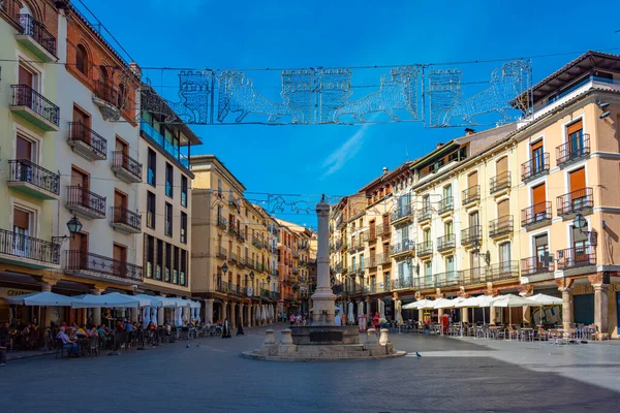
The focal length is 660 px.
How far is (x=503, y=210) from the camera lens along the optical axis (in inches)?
1672

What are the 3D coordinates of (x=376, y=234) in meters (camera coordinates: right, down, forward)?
(6.77, 2.89, 66.62)

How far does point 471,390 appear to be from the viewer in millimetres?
12742

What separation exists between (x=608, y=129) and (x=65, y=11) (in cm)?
2677

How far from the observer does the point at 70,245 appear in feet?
97.9

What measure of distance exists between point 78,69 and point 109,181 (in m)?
6.13

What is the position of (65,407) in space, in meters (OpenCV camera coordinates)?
(-4.03, 3.32, 10.82)

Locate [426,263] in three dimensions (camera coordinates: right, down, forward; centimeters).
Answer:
(970, 478, 5469)

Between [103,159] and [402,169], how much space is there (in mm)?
33096

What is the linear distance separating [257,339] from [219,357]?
15.1 m

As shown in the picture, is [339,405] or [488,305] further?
[488,305]

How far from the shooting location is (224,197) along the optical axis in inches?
2296

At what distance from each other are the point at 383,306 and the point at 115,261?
3342cm

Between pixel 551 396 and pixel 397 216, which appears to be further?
pixel 397 216

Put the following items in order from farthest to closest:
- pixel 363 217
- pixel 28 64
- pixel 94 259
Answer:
pixel 363 217
pixel 94 259
pixel 28 64

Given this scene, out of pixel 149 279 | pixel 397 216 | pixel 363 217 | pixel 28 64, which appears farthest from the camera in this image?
pixel 363 217

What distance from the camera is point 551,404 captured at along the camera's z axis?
35.7 ft

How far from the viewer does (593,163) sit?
33.1 metres

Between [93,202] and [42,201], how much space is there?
14.8 ft

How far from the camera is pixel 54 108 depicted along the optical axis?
2731cm

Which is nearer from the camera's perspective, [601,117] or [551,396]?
[551,396]

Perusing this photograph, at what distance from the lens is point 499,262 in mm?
42219

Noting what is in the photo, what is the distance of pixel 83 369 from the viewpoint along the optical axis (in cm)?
1819
